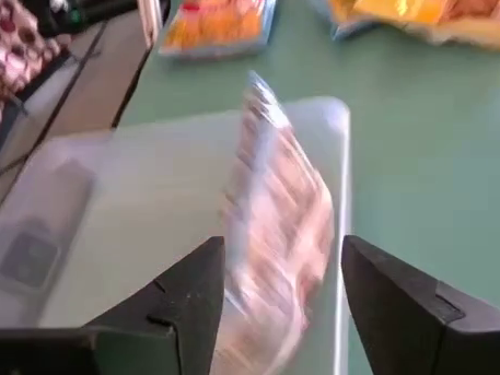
If this photo were flipped vertically, top to bottom, would the noodle packet at <220, 27> be on the left or right side of the yellow Maruchan packet at <480, 22>? Answer in JSON.
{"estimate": "left"}

If a robot asked for the rightmost of the noodle packet at <220, 27> and the yellow Maruchan packet at <480, 22> picked the noodle packet at <220, 27>, did it make a mistake? Answer in JSON.
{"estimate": "yes"}

